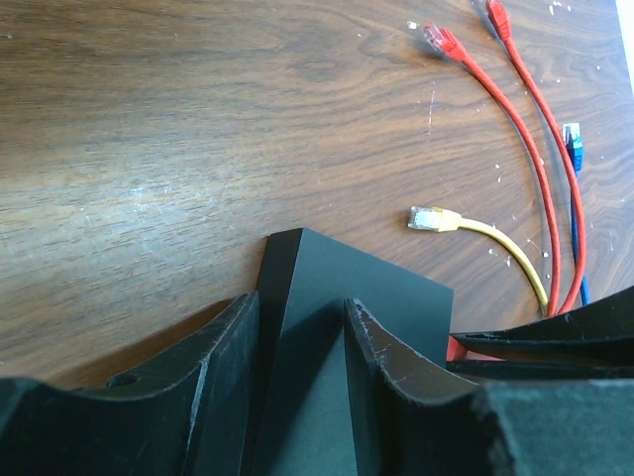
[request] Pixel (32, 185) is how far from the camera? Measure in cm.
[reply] 11.6 cm
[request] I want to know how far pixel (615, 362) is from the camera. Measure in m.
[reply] 0.150 m
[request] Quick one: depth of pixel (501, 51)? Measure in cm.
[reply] 31.5 cm
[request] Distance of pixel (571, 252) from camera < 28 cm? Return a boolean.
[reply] False
